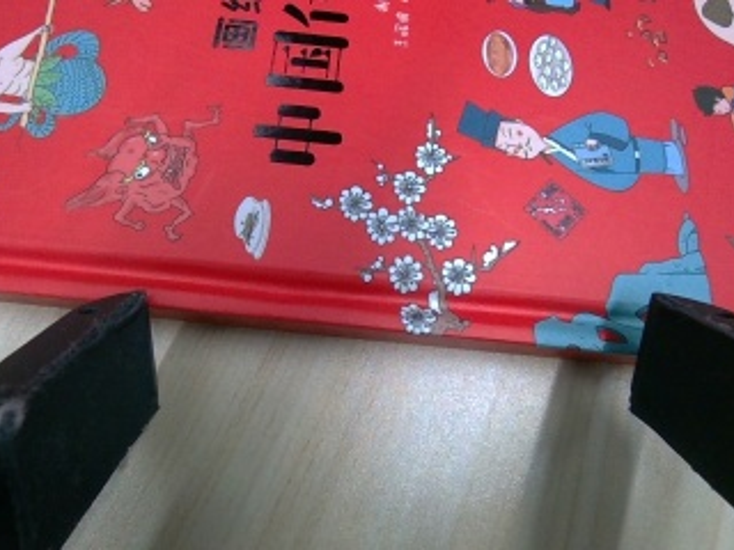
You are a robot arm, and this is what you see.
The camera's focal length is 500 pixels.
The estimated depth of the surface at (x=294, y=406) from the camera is 9.7 cm.
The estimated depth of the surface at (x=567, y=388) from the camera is 10.3 cm.
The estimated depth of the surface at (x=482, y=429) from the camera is 9.9 cm.
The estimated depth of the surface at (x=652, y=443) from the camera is 10.1 cm.
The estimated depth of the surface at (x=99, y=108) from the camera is 9.6 cm.
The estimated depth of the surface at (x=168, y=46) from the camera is 10.0 cm.
